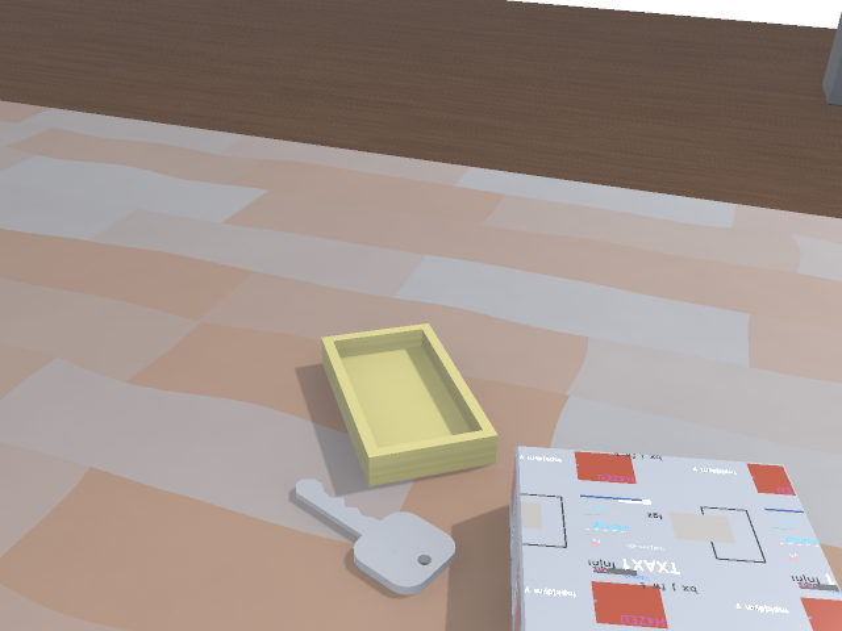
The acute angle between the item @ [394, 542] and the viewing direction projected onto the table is 52°.
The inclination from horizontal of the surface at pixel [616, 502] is 0°.
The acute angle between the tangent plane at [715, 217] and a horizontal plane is 0°.
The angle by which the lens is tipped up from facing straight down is 60°.
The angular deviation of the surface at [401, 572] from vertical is 90°.
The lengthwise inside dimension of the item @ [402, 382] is 6.7cm.
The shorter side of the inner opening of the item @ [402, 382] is 3.6cm.
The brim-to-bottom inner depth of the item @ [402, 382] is 0.8cm.
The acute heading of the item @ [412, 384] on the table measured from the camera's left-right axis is 73°.
